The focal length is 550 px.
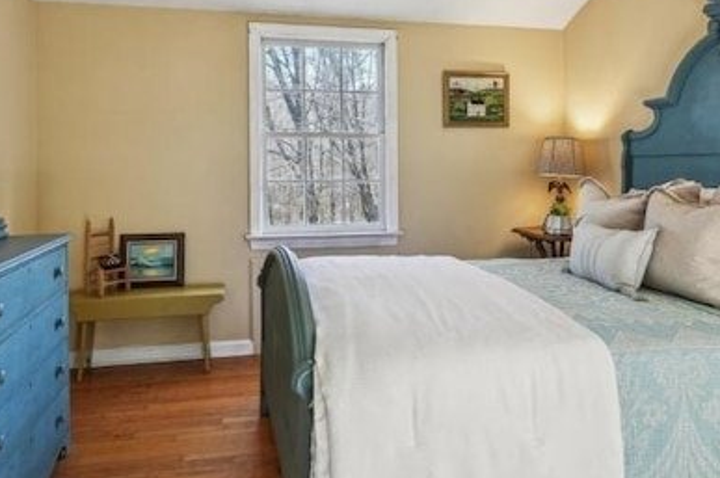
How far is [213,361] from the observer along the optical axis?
361 cm

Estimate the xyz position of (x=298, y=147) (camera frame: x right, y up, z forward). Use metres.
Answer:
(-0.42, 0.64, 3.75)

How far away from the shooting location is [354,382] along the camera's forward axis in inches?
56.2

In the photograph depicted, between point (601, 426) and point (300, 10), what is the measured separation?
2991mm

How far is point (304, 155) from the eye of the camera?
12.3 ft

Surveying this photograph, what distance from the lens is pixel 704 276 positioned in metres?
1.96

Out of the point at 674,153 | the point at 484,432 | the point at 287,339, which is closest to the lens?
the point at 484,432

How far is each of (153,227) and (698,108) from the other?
317 cm

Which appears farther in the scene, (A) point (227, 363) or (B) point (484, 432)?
(A) point (227, 363)

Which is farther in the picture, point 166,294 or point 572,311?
point 166,294

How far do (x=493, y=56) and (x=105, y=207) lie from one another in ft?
9.22

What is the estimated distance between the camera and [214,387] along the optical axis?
3211mm

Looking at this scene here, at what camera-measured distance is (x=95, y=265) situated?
3.42m

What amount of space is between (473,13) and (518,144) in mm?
975

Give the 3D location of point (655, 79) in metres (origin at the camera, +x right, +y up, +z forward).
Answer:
(1.68, 0.92, 3.05)

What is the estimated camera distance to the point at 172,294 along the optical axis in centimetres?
337

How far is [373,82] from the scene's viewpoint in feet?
12.4

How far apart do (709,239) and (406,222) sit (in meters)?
2.11

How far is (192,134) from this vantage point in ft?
11.5

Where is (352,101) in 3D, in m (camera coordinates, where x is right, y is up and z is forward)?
(-0.05, 0.97, 3.78)

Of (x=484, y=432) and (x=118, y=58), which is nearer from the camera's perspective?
(x=484, y=432)

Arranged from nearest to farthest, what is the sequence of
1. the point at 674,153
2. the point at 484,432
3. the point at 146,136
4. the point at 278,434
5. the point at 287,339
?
the point at 484,432, the point at 287,339, the point at 278,434, the point at 674,153, the point at 146,136

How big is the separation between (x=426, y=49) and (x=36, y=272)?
2786 millimetres
